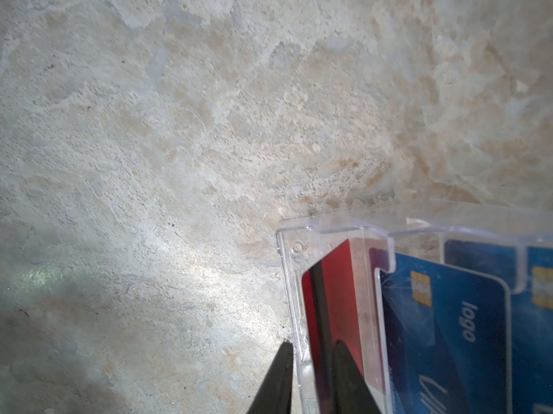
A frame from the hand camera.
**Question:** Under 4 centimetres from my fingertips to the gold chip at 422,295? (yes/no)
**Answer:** No.

